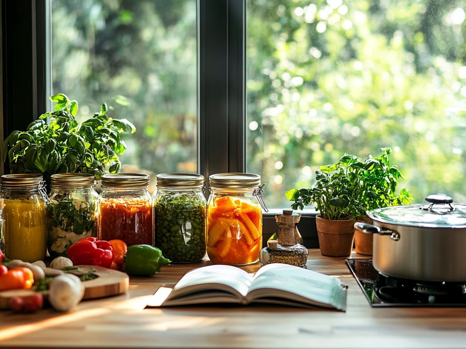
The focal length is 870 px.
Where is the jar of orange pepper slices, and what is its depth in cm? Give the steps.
Pixel: (234, 218)
Edge pixels: (233, 264), (236, 173)
Apparent size = sqrt((236 - 233)^2 + (264 - 173)^2) = 91 px
True size ≈ 17.1 cm
Depth = focal length * true size / apparent size = 870 * 17.1 / 91 = 163.5 cm
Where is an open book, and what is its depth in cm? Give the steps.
Pixel: (255, 287)
Edge pixels: (158, 289), (345, 287)
Apparent size = sqrt((345 - 158)^2 + (289 - 287)^2) = 187 px
True size ≈ 30.9 cm
Depth = focal length * true size / apparent size = 870 * 30.9 / 187 = 143.8 cm
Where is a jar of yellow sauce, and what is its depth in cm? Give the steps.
Pixel: (25, 216)
Edge pixels: (22, 173), (28, 261)
Apparent size = sqrt((28 - 22)^2 + (261 - 173)^2) = 88 px
True size ≈ 16.3 cm
Depth = focal length * true size / apparent size = 870 * 16.3 / 88 = 161.1 cm
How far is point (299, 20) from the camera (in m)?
1.794
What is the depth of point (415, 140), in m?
1.816
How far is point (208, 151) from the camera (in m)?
1.811
